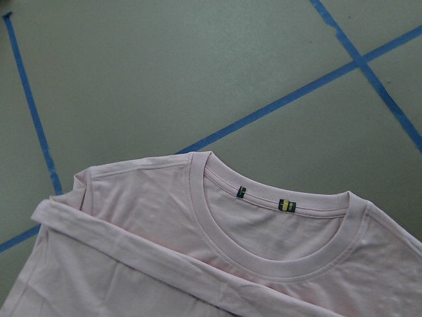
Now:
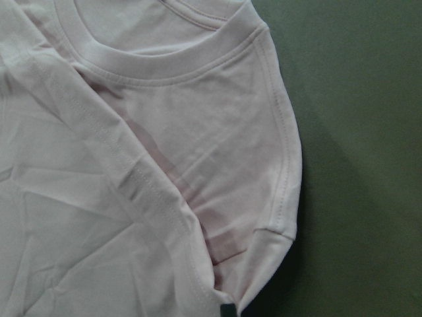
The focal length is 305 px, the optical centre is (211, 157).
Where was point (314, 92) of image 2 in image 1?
out of view
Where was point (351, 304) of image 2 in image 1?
out of view
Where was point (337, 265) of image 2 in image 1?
out of view
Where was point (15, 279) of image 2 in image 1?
out of view
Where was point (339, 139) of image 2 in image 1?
out of view
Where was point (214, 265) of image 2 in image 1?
out of view
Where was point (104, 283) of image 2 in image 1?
out of view
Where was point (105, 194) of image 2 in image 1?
out of view
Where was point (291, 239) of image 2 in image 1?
out of view
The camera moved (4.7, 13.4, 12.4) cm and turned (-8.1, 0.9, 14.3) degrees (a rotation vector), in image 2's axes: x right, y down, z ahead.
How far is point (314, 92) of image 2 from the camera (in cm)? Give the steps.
In image 1: out of view, so can't triangulate
Depth ≈ 18.5 cm
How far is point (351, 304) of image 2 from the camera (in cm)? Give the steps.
In image 1: out of view, so can't triangulate
Depth ≈ 17.3 cm
